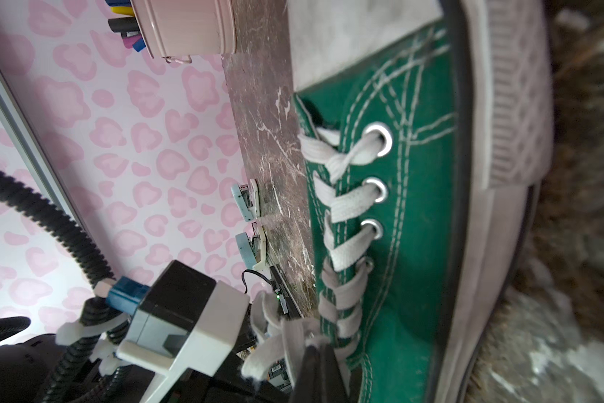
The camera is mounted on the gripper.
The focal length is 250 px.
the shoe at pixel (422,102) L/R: right
